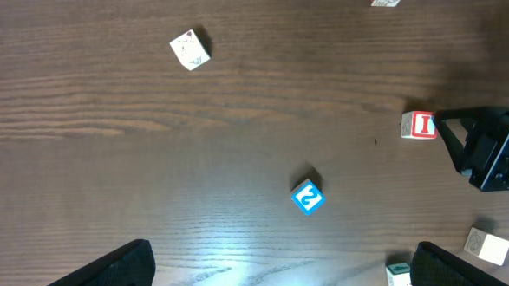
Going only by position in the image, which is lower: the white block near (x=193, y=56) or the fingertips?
the fingertips
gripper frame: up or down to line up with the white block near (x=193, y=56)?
up
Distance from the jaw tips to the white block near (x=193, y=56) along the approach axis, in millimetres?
about 269 millimetres
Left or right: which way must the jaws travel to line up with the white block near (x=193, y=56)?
left
